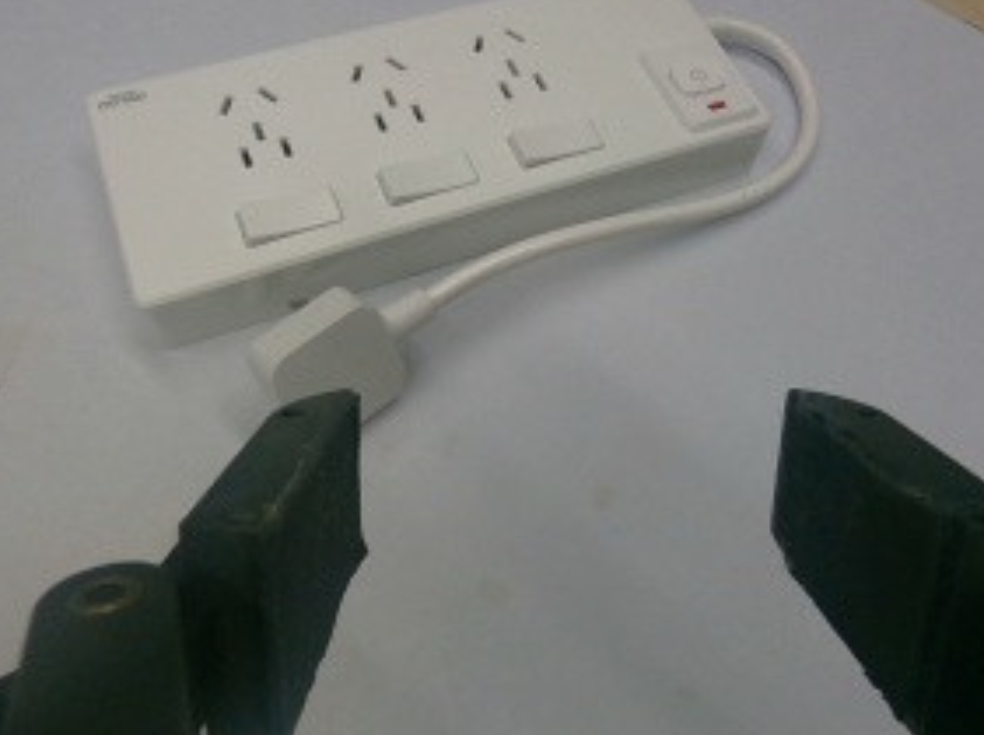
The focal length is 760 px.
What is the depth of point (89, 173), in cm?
26.3
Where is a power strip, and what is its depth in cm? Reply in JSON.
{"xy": [344, 162], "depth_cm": 24.0}
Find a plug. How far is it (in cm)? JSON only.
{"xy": [327, 351], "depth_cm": 20.4}
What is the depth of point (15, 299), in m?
0.240
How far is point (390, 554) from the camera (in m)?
0.213
